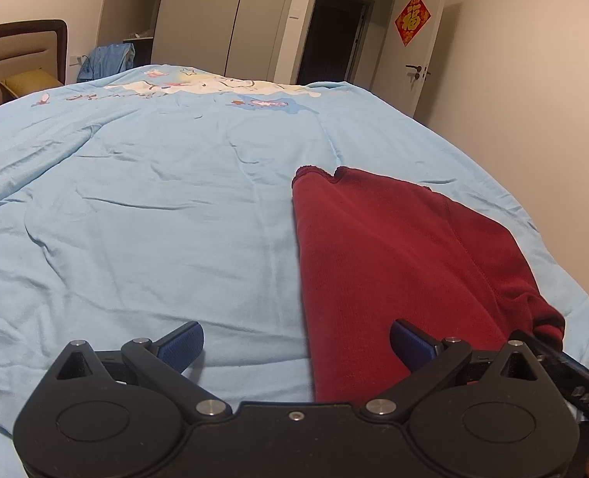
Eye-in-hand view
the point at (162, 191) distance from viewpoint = 28 cm
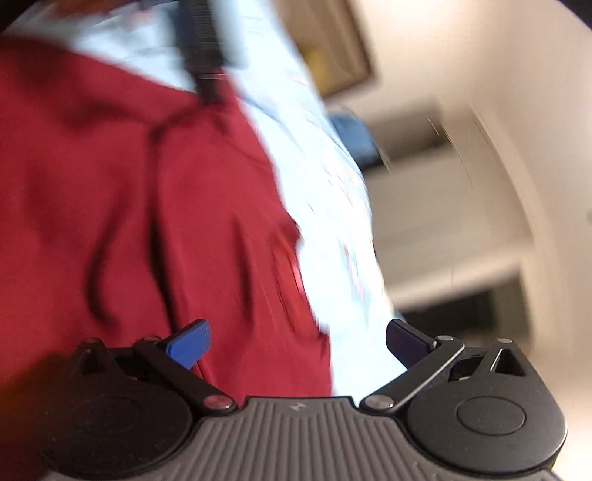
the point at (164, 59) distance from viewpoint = 17 cm
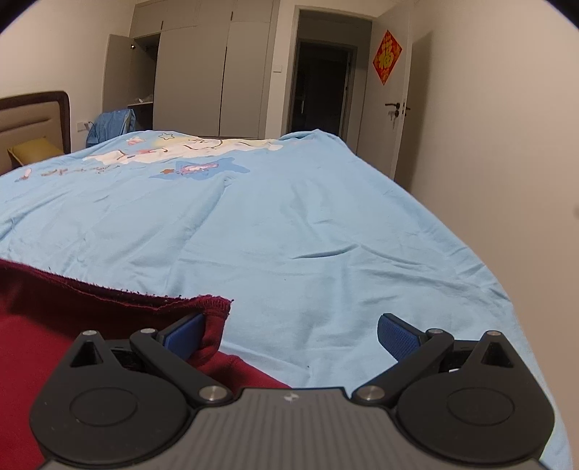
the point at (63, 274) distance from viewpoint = 25 cm
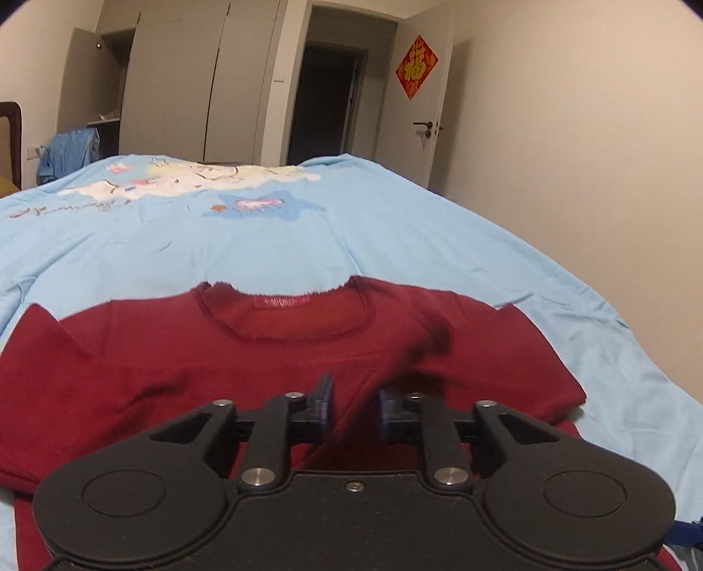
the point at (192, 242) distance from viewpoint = 42 cm
